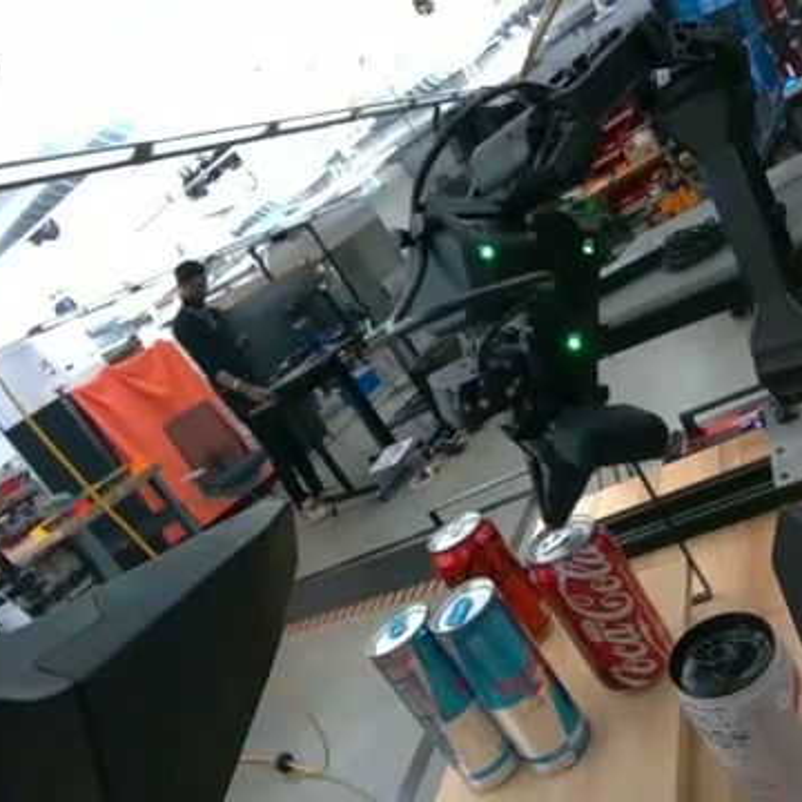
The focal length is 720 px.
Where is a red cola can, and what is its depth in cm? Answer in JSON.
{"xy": [582, 575], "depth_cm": 50.2}
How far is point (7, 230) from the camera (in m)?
4.420
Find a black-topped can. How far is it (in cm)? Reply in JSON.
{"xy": [745, 700], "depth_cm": 32.3}
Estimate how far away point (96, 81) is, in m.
3.822
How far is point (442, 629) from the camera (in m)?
0.478
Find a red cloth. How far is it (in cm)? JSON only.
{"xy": [145, 388], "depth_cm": 467.7}
